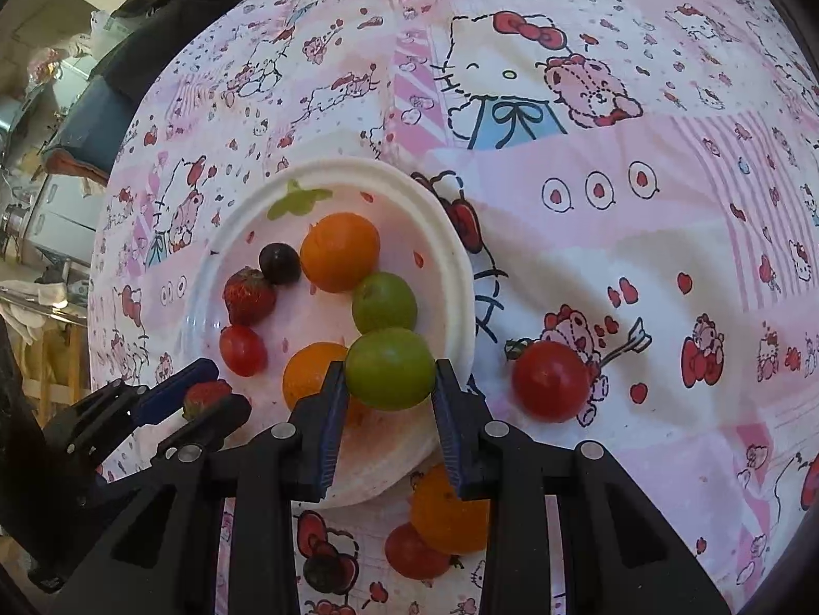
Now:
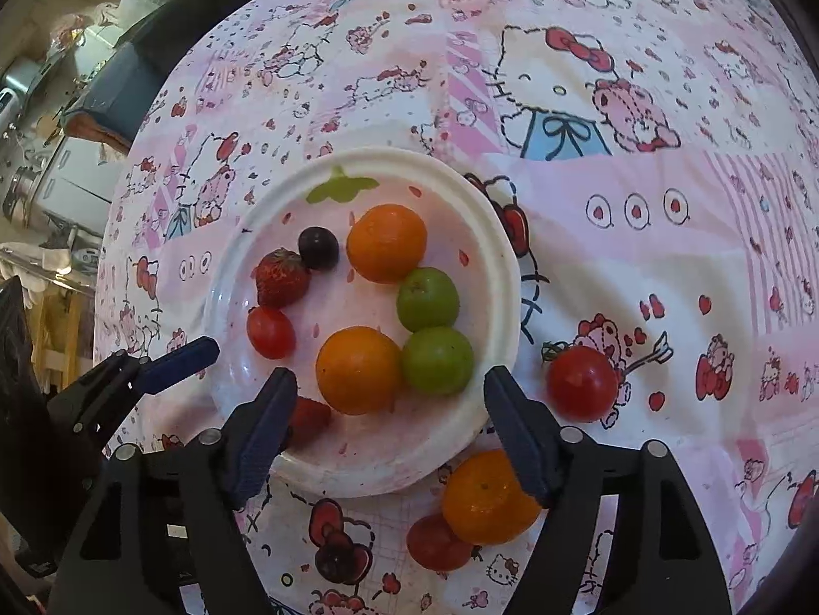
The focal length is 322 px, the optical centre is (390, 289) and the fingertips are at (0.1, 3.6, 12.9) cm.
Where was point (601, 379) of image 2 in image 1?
[569, 374]
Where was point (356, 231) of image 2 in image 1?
[307, 242]
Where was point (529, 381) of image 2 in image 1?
[494, 381]
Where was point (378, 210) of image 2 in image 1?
[328, 220]
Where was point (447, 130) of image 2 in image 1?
[392, 131]
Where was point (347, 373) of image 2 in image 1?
[308, 385]
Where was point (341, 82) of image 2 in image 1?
[298, 95]
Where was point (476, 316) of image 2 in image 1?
[434, 318]
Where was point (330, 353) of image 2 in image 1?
[294, 366]
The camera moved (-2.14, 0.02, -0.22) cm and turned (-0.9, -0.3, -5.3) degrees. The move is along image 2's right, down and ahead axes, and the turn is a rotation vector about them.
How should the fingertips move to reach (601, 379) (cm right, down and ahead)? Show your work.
In image 1: (569, 374)
Lens distortion: too large to triangulate
Estimated depth ≈ 10.5 cm
Right of the camera ≈ 8.5 cm
Down from the camera ≈ 3.6 cm
Offset = (right, down, depth) - fingertips = (8.5, 3.6, 10.5) - (0.1, 3.6, 12.9) = (8.4, 0.0, -2.4) cm
Between the fingers? no
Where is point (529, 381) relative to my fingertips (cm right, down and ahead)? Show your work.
In image 1: (494, 381)
Lens distortion: too large to triangulate
Estimated depth ≈ 13.3 cm
Right of the camera ≈ 6.4 cm
Down from the camera ≈ 4.2 cm
Offset = (right, down, depth) - fingertips = (6.4, 4.2, 13.3) - (0.1, 3.6, 12.9) = (6.3, 0.6, 0.4) cm
Between the fingers? no
